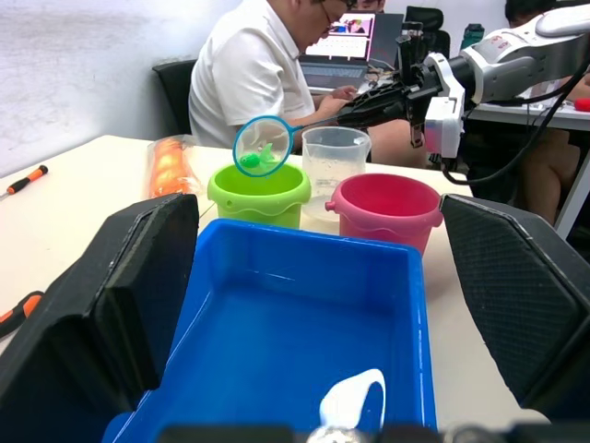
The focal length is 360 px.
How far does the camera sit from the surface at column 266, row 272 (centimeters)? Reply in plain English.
The estimated depth of the surface at column 266, row 272 from the camera is 34.3 cm.
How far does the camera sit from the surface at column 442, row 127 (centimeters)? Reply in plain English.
The estimated depth of the surface at column 442, row 127 from the camera is 30.7 cm.
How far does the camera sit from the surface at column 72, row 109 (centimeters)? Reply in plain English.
The estimated depth of the surface at column 72, row 109 from the camera is 73.0 cm.
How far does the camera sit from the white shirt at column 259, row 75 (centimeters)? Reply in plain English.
The estimated depth of the white shirt at column 259, row 75 from the camera is 84.0 cm.
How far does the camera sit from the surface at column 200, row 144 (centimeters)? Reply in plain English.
The estimated depth of the surface at column 200, row 144 from the camera is 96.0 cm.
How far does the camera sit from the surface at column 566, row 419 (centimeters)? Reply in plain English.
The estimated depth of the surface at column 566, row 419 from the camera is 6.1 cm.
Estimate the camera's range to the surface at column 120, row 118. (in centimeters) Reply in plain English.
The surface at column 120, row 118 lies at roughly 83.3 cm from the camera.
